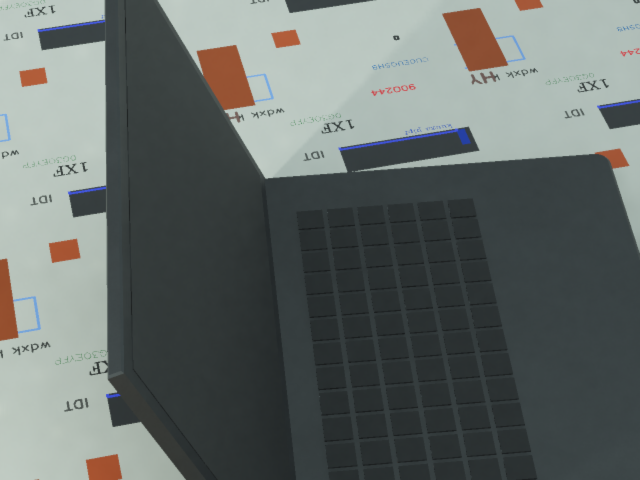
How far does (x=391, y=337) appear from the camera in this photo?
40.71 inches

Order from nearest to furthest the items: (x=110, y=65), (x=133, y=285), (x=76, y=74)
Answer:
(x=133, y=285) < (x=110, y=65) < (x=76, y=74)

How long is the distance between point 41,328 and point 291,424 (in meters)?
0.174

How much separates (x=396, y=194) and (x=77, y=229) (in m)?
0.202

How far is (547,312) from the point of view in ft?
3.433

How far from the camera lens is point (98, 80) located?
4.044 feet

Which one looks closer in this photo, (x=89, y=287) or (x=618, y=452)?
(x=618, y=452)

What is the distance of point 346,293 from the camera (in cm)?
106.1

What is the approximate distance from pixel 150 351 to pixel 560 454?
0.899 ft

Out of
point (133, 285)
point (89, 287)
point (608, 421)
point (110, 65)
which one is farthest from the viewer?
point (89, 287)

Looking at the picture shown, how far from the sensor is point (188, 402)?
82.8 centimetres

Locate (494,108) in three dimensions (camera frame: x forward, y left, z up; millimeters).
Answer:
(1203, -118, 89)

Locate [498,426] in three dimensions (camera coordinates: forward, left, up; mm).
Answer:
(982, -98, -103)

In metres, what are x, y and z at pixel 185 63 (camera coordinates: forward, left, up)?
(1.046, 0.079, 0.104)

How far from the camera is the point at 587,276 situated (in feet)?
3.502

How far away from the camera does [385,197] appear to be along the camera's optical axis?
1122 mm

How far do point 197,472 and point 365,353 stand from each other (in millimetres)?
233

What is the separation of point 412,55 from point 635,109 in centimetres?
16.1

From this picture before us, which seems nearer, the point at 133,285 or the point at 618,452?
the point at 133,285

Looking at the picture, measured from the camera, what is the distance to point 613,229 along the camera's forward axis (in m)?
1.097

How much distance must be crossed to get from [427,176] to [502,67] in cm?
14.0

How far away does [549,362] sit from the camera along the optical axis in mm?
1018

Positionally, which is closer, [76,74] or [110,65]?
[110,65]
